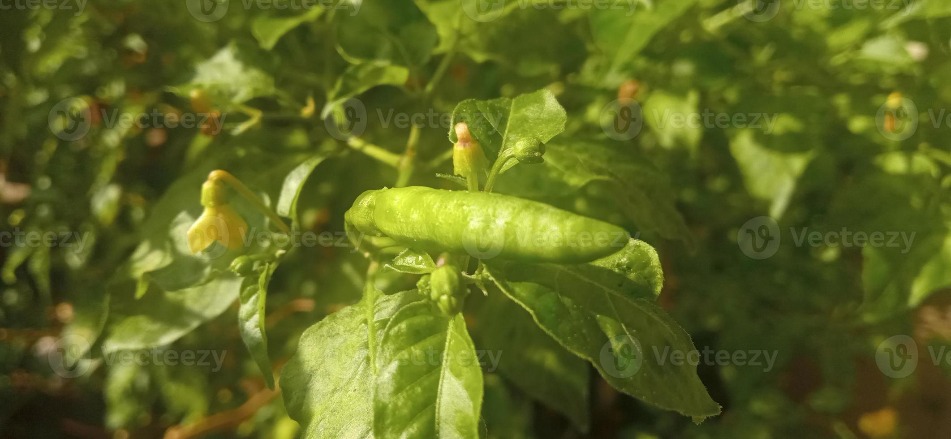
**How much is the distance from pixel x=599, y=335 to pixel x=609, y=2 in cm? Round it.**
8

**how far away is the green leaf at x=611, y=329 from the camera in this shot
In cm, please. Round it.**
10

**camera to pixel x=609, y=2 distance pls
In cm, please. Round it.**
14

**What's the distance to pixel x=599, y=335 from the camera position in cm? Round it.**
10

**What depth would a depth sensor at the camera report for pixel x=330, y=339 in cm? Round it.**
12

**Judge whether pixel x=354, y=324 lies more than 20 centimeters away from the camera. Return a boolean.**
False

